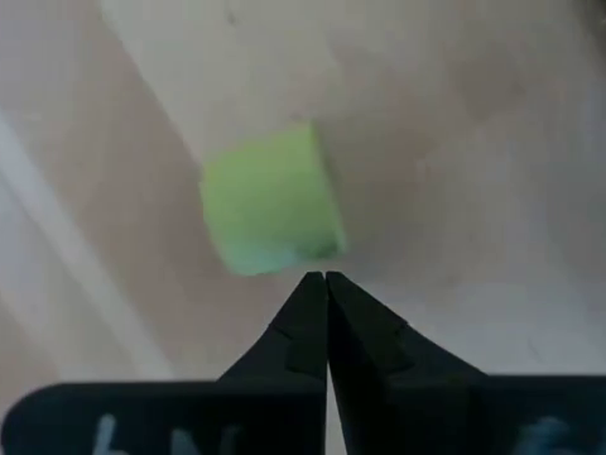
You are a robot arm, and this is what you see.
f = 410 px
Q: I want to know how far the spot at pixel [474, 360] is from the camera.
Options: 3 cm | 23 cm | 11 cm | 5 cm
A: 11 cm
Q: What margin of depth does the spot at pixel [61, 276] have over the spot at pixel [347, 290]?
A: 4 cm
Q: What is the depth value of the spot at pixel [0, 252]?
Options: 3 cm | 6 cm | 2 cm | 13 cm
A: 13 cm
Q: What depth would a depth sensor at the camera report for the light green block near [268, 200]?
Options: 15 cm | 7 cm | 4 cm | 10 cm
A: 10 cm
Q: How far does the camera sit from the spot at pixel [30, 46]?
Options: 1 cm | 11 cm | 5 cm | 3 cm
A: 11 cm
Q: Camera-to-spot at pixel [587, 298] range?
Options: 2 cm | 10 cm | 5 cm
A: 10 cm
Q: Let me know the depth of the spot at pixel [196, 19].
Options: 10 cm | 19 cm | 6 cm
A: 10 cm
